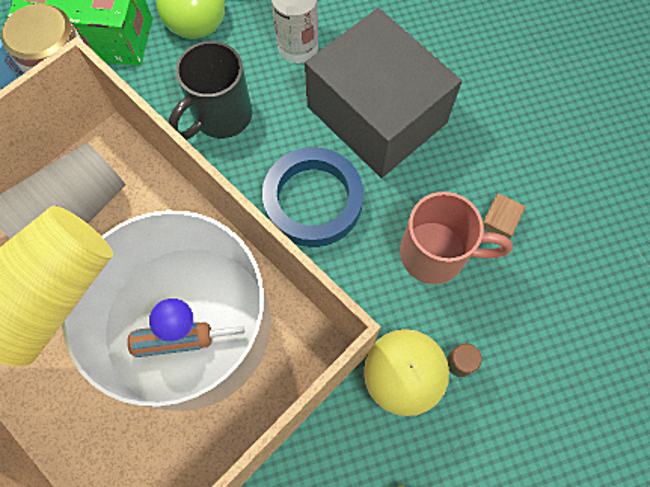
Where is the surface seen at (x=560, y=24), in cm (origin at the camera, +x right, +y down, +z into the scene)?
(29.2, -27.1, 72.8)

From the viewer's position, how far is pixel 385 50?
614 millimetres

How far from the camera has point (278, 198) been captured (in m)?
0.65

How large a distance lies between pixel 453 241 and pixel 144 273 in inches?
12.71

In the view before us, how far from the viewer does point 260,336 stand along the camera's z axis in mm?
526

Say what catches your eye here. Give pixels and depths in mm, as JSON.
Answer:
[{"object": "cup", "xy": [58, 186], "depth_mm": 575}, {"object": "pot", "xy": [127, 299], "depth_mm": 608}, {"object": "mug", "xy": [445, 237], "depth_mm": 631}, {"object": "cylinder", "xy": [463, 359], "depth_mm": 559}]

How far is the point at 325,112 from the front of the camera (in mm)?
657

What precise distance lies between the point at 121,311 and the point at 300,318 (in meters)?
0.18

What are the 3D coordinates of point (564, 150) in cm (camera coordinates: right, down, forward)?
(27.3, -10.7, 67.0)

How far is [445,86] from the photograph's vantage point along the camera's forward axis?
0.60m

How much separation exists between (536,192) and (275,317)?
1.038ft

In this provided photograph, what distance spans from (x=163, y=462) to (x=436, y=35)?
1.847 feet

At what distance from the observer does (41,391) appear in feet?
1.91

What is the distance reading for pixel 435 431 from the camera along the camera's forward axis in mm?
570

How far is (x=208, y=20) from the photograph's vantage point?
0.68 m
